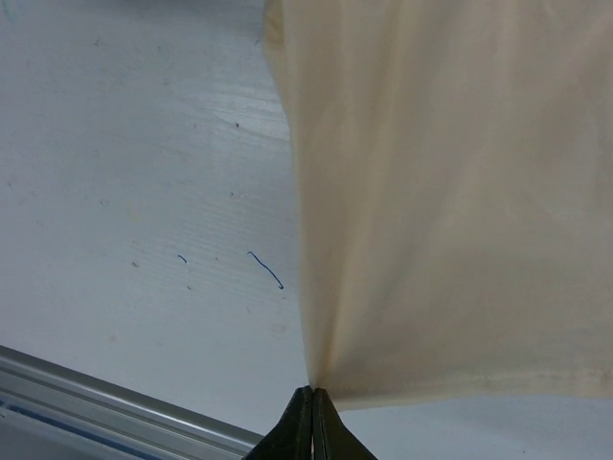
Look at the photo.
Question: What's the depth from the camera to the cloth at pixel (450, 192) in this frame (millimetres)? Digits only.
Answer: 138

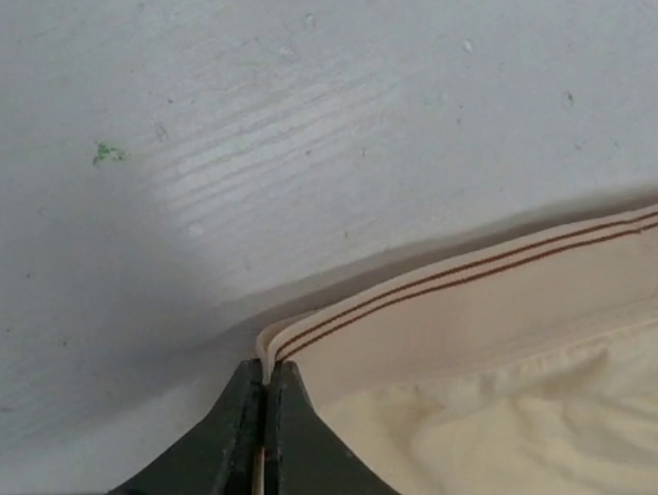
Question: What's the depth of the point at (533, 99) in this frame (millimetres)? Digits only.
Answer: 175

